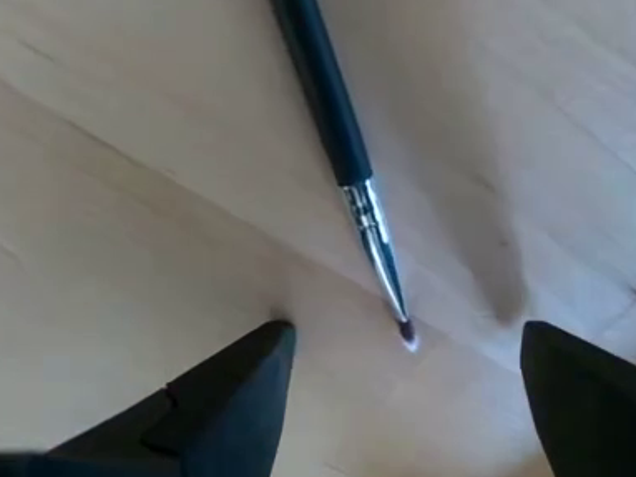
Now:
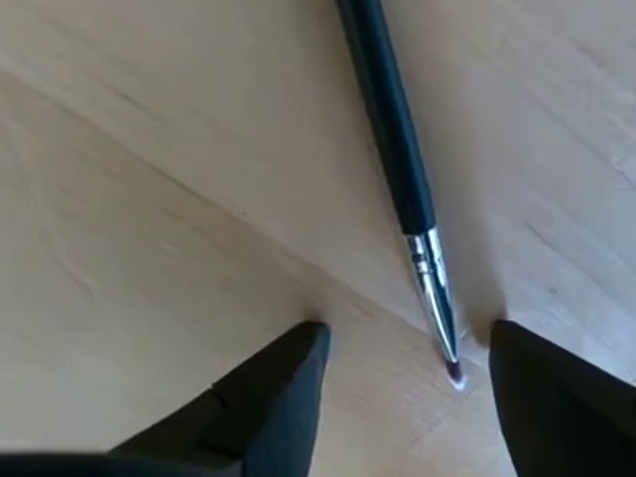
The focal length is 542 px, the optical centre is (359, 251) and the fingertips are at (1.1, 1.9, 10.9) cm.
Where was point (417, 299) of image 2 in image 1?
[364, 259]
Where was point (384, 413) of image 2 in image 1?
[341, 378]
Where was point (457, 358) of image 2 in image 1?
[407, 317]
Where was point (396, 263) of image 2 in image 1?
[342, 224]
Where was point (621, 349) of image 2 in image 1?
[581, 304]
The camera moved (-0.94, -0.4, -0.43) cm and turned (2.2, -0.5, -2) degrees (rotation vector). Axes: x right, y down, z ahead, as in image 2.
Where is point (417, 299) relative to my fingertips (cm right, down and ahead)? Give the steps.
Same point in image 1: (364, 259)
Lens distortion: small
Without the rotation = (364, 259) rotated by (-2.2, 0.5, 2) degrees = (368, 280)
Shift in x = 368 - 417 = -49 px
Pixels from centre = 368 - 359 = 9 px
Depth = (focal length * move right - pixels from centre * move ahead) / shift = (542 * (-0.94) - 9 * (-0.43)) / (-49) = (-509.48 - (-3.87)) / (-49) = -505.61 / (-49) = 10.3 cm
Right of the camera = (x - centre x) * depth / focal length = (417 - 359) * 10.3 / 542 = 1.1 cm
Down from the camera = (y - centre y) * depth / focal length = (299 - 251) * 10.3 / 542 = 0.9 cm
Offset = (right, down, depth) - fingertips = (1.1, 0.9, 10.3) - (1.1, 1.9, 10.9) = (0.0, -1.0, -0.6) cm
Between the fingers? maybe
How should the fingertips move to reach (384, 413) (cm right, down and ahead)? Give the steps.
Same point in image 1: (341, 378)
Lens distortion: small
Without the rotation = (341, 378) rotated by (-2.2, 0.5, 2) degrees = (341, 399)
Shift in x = 341 - 384 = -43 px
Pixels from centre = 341 - 359 = -18 px
Depth = (focal length * move right - pixels from centre * move ahead) / shift = (542 * (-0.94) - (-18) * (-0.43)) / (-43) = (-509.48 - 7.74) / (-43) = -517.22 / (-43) = 12.0 cm
Right of the camera = (x - centre x) * depth / focal length = (384 - 359) * 12.0 / 542 = 0.6 cm
Down from the camera = (y - centre y) * depth / focal length = (413 - 251) * 12.0 / 542 = 3.6 cm
Offset = (right, down, depth) - fingertips = (0.6, 3.6, 12.0) - (1.1, 1.9, 10.9) = (-0.5, 1.7, 1.1) cm
Between the fingers? no
